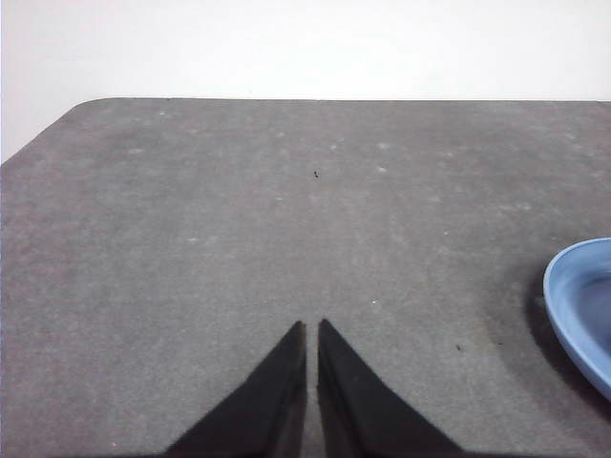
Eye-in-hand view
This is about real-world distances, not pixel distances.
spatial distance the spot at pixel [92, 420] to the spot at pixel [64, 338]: 7.0 centimeters
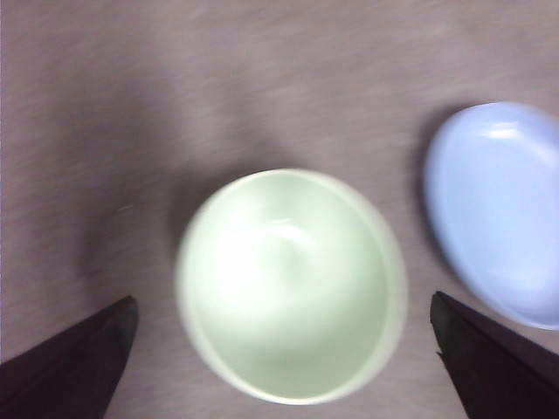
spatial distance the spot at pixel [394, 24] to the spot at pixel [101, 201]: 31.7 centimeters
